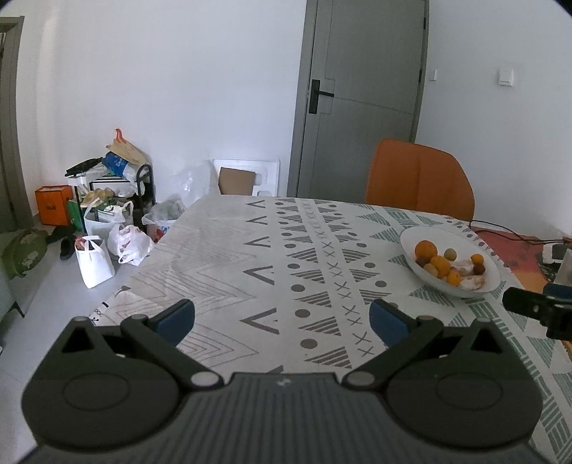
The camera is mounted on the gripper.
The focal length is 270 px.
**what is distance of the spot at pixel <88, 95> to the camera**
1.39 m

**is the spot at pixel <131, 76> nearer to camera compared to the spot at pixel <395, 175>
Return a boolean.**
false

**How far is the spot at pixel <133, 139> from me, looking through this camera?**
1.61 m

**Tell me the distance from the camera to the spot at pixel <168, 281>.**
0.33 m

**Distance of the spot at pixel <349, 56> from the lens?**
1.41 m

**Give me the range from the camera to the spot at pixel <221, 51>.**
1.37 m

